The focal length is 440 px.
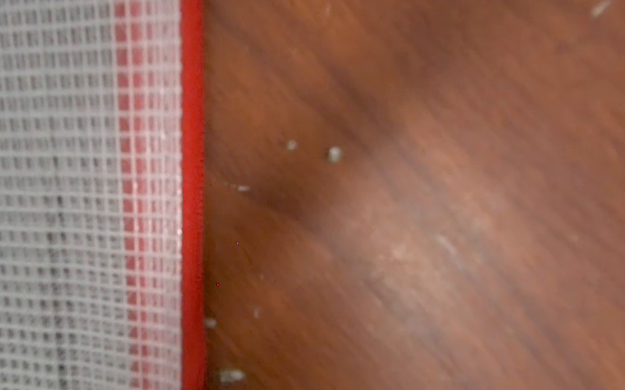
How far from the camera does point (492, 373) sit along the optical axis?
0.096 meters

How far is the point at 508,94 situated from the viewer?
0.087m

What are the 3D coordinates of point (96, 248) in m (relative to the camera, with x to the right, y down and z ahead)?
(-0.042, 0.010, 0.078)

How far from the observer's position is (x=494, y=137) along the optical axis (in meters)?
0.088

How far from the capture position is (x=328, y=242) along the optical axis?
3.42 inches

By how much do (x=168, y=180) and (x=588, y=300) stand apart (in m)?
0.081

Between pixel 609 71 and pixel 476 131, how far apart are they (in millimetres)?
22

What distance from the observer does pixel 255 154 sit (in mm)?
82

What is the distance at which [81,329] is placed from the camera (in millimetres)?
80

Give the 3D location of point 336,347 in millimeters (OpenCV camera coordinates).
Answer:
(4, 29, 91)

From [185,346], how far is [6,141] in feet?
0.169

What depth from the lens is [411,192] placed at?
0.088 meters

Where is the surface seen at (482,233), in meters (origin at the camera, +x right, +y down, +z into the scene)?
(0.030, 0.007, 0.091)

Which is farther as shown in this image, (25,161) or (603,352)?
(603,352)

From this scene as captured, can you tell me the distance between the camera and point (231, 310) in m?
0.086

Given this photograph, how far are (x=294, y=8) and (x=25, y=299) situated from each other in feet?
0.242

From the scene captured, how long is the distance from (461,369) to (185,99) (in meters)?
0.073

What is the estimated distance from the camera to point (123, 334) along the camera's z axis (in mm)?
82

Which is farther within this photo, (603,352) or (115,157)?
(603,352)

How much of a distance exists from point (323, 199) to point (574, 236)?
0.045 metres
